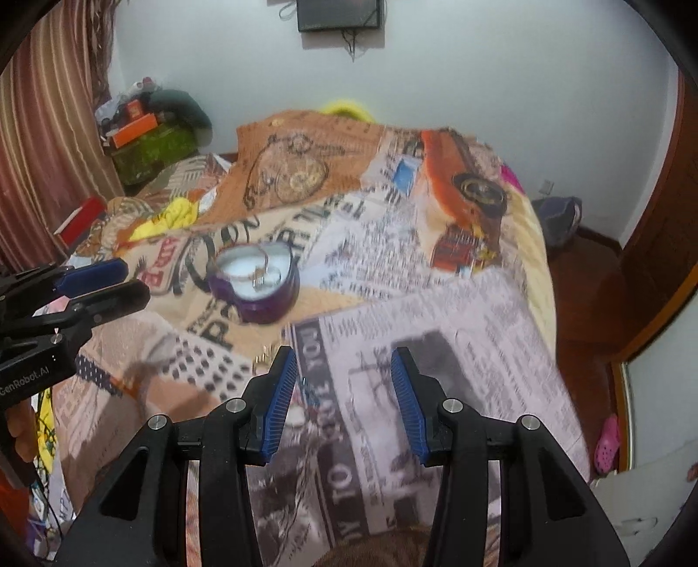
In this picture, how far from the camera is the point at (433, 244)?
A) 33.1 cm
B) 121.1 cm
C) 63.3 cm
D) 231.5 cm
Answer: A
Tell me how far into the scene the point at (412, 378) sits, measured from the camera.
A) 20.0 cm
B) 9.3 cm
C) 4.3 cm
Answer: B
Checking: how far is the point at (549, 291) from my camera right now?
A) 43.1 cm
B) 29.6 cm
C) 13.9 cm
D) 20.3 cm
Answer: A
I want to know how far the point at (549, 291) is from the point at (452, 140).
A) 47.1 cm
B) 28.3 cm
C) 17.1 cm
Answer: A
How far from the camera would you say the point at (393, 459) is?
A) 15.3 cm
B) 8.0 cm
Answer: A
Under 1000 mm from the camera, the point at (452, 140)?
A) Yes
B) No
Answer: A
